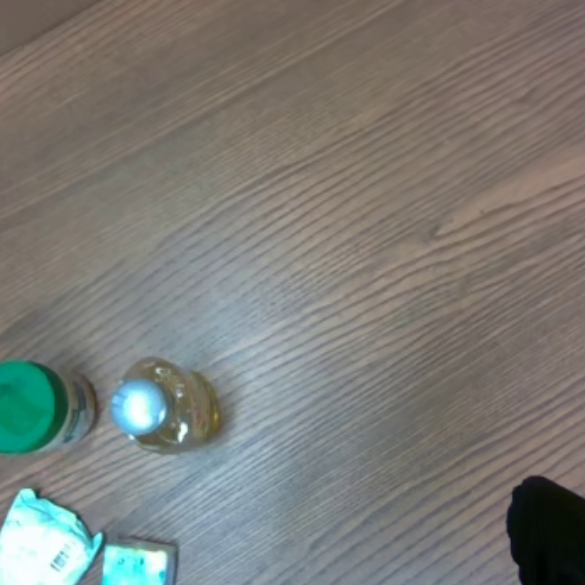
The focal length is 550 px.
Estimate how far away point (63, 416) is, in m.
0.398
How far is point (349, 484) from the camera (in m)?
0.439
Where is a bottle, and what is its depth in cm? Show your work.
Pixel: (29, 404)
Endpoints: (31, 362), (31, 452)
Apparent size = 452 − 362 = 90 px
Physical size ≈ 6.2 cm
Depth = focal length × physical size / apparent size = 550 × 6.2 / 90 = 37.9 cm
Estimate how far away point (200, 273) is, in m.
0.484
